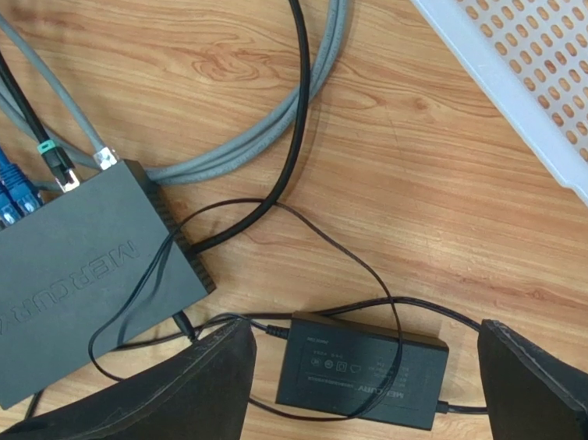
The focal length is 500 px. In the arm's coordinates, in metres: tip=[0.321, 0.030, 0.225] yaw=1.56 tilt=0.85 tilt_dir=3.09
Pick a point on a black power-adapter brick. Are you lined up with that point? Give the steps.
Black power-adapter brick: at (340, 353)
Going straight down, the gripper lands at: (353, 287)
Offset right in the image ≈ -0.009 m
Offset up in the image ≈ -0.039 m
Image right, in the arm's axes = (cos(yaw), sin(yaw)) = (cos(1.56), sin(1.56)) = (0.011, 1.000)
Image up, in the arm's axes = (-sin(yaw), cos(yaw)) = (-1.000, 0.011)
Move = offset right · image right + offset up · image up = -0.009 · (0.011, 1.000) + (-0.039) · (-1.000, 0.011) = (0.039, -0.009) m
Goal = tip + move = (0.321, 0.030) + (0.039, -0.009) = (0.360, 0.021) m
Length of the move = √(0.039² + (-0.009)²) = 0.040 m
Lined up (within 0.02 m)? 0.040 ≥ 0.02, so no
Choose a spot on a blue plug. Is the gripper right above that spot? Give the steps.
Blue plug: at (21, 189)
Going straight down, the gripper lands at: (353, 287)
Offset right in the image ≈ -0.211 m
Offset up in the image ≈ 0.066 m
Image right, in the arm's axes = (cos(yaw), sin(yaw)) = (cos(1.56), sin(1.56)) = (0.011, 1.000)
Image up, in the arm's axes = (-sin(yaw), cos(yaw)) = (-1.000, 0.011)
Move = offset right · image right + offset up · image up = -0.211 · (0.011, 1.000) + 0.066 · (-1.000, 0.011) = (-0.068, -0.210) m
Goal = tip + move = (0.321, 0.030) + (-0.068, -0.210) = (0.253, -0.180) m
Length of the move = √((-0.068)² + (-0.210)²) = 0.221 m
Lined up (within 0.02 m)? 0.221 ≥ 0.02, so no
